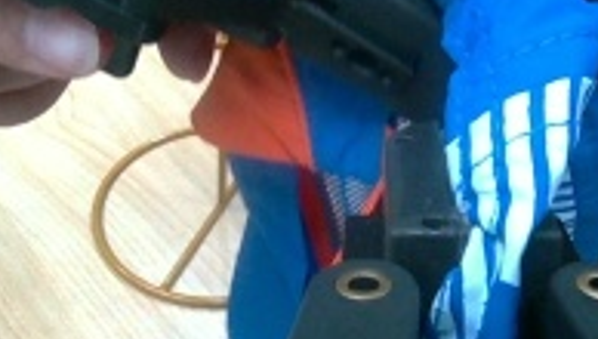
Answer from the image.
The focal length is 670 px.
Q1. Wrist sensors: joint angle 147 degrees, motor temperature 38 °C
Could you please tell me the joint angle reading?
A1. The joint angle reading is 147 degrees.

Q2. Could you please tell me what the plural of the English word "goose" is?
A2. Geese

Q3. Is it more than 1000 mm from the camera to the spot at pixel x=103, y=124? Answer in JSON.
A3. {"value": false}

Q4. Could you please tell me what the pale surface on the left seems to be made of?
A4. It seems to be made of light wood, or something with a wood-grain finish.

Q5. From where this photo was taken, how far away is the spot located at x=466, y=245 in mm? Answer in JSON.
A5. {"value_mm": 81}

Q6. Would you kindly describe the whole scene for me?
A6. This is a close, slightly blurry view of colourful fabric, mostly blue with areas of orange, red and white, among dark gripper parts. Some fingers are visible at the upper left, and a thin, curved brown frame can be seen against a pale wood-grain surface.

Q7. Which of the spot at pixel x=565, y=285 and the spot at pixel x=140, y=211 is at the front, depth-wise? Answer in JSON.
A7. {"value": "spot at pixel x=565, y=285"}

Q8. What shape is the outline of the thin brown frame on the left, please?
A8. Rounded, like a ring

